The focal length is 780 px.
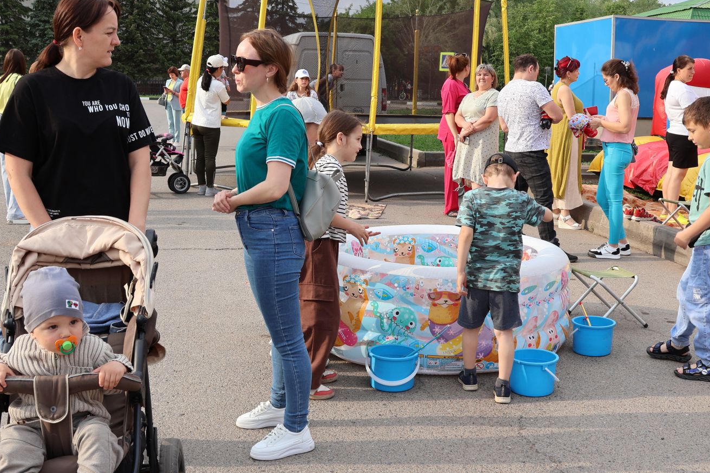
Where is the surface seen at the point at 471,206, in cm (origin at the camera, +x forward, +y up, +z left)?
(450, 17, -68)

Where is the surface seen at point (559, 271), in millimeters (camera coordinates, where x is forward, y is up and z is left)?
(5156, -231, -1368)

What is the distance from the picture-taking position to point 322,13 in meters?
13.0

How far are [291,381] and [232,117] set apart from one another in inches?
394

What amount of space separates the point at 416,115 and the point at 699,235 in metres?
8.40

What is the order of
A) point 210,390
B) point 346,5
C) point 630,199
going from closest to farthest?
point 210,390 < point 630,199 < point 346,5

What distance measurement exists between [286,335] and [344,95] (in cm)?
1022

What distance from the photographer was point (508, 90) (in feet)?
25.7

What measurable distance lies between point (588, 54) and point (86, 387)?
1840 centimetres

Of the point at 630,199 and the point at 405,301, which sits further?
the point at 630,199

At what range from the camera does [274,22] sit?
1304 centimetres

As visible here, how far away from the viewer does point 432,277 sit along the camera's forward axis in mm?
4873

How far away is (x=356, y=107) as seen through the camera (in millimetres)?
13556

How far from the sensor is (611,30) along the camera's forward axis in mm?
17845

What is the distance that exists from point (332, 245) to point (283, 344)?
102cm

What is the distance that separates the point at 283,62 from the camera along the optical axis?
3525mm

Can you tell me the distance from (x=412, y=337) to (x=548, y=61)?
4126cm

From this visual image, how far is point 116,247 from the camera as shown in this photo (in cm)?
306

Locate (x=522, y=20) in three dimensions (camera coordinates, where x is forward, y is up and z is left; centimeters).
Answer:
(4853, 1356, -1052)

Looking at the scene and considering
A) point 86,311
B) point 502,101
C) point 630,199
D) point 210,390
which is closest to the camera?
point 86,311

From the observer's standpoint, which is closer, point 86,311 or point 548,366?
point 86,311

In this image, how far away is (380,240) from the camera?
6211mm

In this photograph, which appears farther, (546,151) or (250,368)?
(546,151)
